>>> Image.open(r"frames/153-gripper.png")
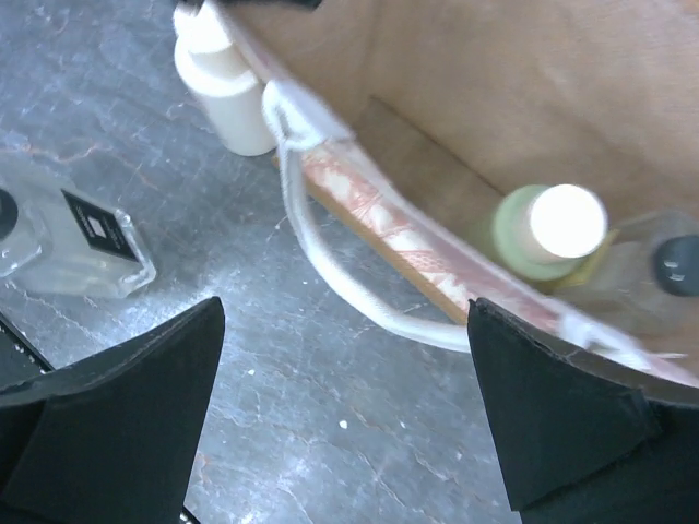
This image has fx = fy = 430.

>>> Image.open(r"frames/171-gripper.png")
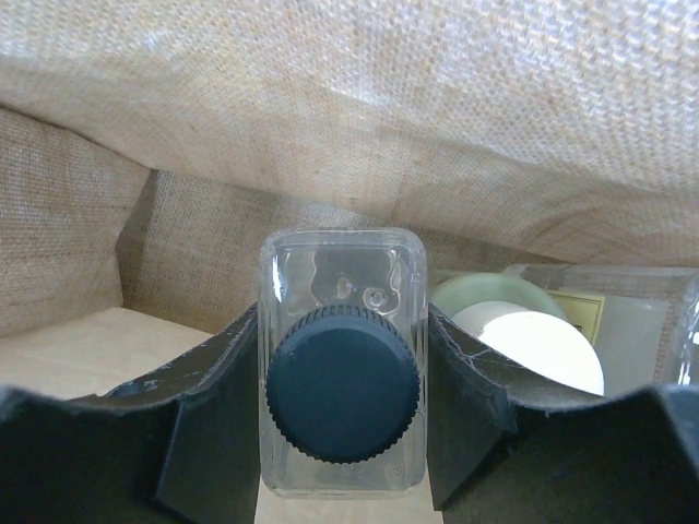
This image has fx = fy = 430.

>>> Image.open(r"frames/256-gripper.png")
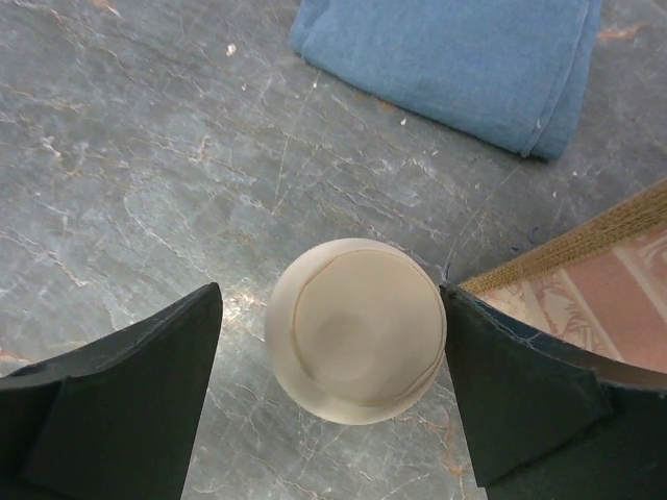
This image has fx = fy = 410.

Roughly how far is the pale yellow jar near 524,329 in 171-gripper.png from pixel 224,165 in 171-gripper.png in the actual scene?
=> Close to 18 cm.
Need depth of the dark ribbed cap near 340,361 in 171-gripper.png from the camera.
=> It's 9 cm away.
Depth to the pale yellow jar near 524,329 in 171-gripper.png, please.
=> It's 14 cm away.
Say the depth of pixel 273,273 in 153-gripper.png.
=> 41 cm.
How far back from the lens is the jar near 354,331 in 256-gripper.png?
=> 12 cm or so.
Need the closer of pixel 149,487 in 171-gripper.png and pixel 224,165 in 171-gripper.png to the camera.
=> Pixel 149,487 in 171-gripper.png is closest.
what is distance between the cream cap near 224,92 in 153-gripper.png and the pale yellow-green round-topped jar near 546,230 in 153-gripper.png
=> Close to 24 cm.
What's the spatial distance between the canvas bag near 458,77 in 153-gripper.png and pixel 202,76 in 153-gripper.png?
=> The distance is about 20 cm.
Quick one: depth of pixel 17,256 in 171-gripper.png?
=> Pixel 17,256 in 171-gripper.png sits about 18 cm away.
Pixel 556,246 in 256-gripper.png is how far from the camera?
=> Pixel 556,246 in 256-gripper.png sits about 18 cm away.
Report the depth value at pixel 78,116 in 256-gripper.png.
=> That's 29 cm.
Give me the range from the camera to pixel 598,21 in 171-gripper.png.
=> The depth is 8 cm.
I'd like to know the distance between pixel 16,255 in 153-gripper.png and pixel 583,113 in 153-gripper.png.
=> Straight line: 37 cm.
